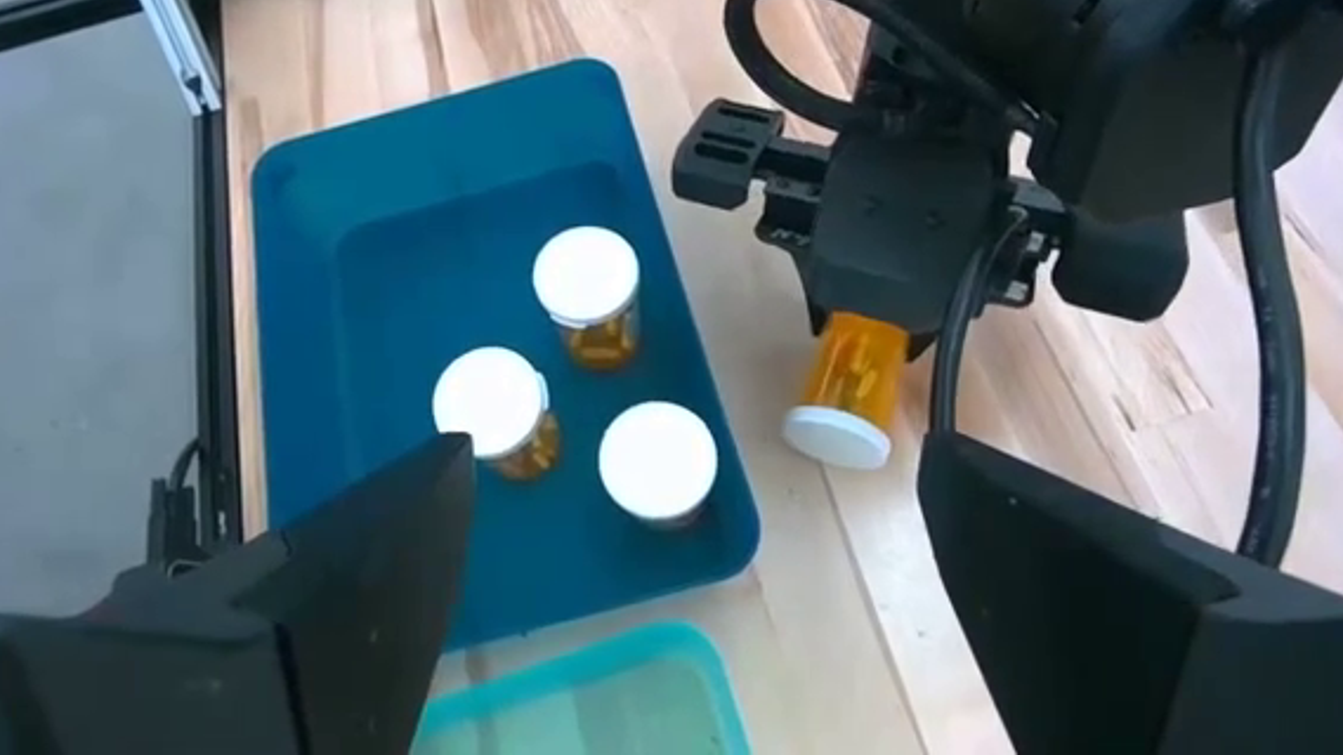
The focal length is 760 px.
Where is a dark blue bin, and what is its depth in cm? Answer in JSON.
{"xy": [414, 201], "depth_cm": 43.3}
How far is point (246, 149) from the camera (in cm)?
47.5
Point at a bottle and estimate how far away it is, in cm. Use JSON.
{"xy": [492, 388], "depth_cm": 30.7}
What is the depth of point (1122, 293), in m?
0.257
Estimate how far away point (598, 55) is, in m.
0.467
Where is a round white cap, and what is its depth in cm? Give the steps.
Location: (654, 444)
Endpoints: (598, 461), (716, 461)
Apparent size = 716 - 598 = 118 px
True size ≈ 4.5 cm
Distance from the camera = focal length * true size / apparent size = 760 * 4.5 / 118 = 29.0 cm
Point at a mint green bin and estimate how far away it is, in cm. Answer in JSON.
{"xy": [629, 697], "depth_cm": 32.0}
